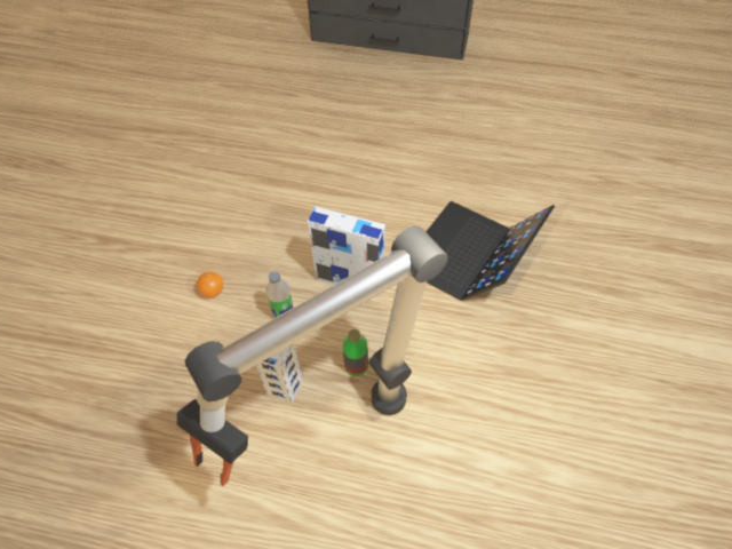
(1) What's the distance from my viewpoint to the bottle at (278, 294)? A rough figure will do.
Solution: 151cm
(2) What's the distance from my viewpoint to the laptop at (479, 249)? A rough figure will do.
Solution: 175cm
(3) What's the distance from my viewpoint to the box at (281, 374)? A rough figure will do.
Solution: 134cm
